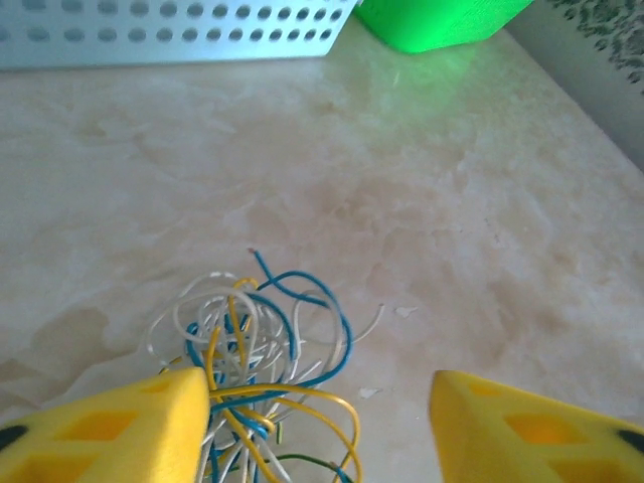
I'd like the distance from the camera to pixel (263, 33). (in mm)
250mm
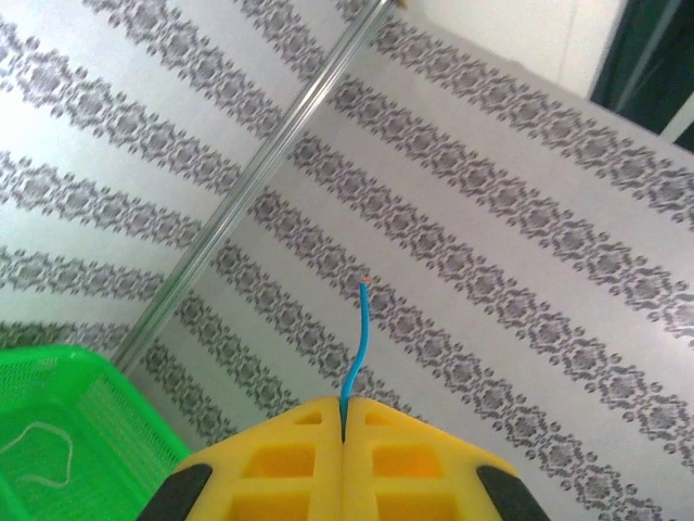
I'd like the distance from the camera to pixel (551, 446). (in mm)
630mm
